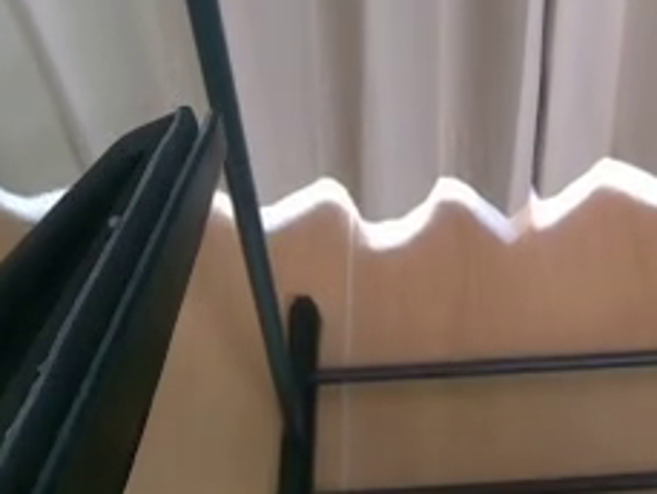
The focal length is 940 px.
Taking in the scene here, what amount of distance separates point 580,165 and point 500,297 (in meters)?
0.22

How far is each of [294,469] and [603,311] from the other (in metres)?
0.45

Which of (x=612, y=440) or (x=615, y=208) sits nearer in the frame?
(x=612, y=440)

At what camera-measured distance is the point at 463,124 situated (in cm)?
124.5

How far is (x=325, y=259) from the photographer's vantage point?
52.46 inches

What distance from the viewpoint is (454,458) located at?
111.9 centimetres

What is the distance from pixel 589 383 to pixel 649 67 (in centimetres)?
41.8

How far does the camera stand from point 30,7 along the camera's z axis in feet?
3.67

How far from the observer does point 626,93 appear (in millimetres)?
1215

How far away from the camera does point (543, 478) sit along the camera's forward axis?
1.09 meters

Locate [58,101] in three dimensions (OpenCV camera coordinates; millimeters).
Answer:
(-332, -186, 1240)

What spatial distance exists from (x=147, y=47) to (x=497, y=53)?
1.403 feet

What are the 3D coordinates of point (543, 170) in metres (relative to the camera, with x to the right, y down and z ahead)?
(0.298, -0.104, 1.255)

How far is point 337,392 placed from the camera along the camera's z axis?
1196 mm

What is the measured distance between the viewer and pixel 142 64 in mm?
1201

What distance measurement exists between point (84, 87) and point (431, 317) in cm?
52.8

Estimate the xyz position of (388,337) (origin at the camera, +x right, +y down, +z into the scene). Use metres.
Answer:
(0.084, 0.117, 1.237)

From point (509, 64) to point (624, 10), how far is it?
164mm

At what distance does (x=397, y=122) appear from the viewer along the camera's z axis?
1.21m
